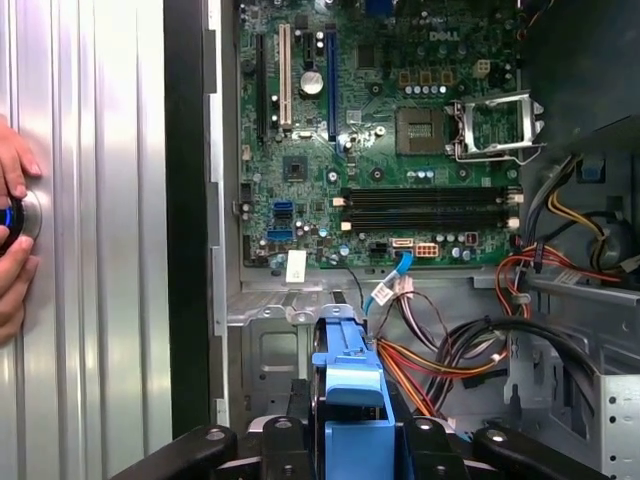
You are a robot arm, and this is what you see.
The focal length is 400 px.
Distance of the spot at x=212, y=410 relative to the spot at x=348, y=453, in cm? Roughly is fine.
10cm

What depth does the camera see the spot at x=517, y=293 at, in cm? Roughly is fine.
33cm

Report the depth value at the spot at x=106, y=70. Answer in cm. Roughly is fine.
36cm

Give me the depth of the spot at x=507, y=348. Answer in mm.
304mm

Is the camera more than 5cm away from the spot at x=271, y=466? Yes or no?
Yes

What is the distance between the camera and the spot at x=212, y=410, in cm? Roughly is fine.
19cm

